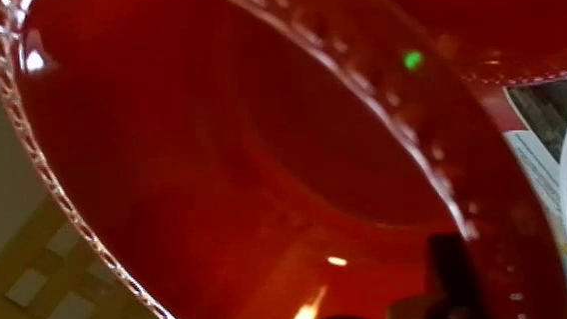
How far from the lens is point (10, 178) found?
1.29 m

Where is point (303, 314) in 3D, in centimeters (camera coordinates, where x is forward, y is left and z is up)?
(23.0, -0.7, -4.9)

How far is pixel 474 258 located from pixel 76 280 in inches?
29.46

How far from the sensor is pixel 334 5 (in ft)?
0.35

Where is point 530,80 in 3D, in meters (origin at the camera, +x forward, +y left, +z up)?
(0.229, -0.079, 0.025)

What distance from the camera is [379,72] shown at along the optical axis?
106mm

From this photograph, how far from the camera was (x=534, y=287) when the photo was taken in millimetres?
115

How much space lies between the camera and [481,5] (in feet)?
0.81

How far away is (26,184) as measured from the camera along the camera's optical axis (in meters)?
1.29

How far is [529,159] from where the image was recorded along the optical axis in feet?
1.11

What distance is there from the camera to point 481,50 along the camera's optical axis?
241 millimetres

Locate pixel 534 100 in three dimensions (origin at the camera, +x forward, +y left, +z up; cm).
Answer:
(31.1, -10.9, 2.6)

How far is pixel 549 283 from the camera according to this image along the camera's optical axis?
11.6cm
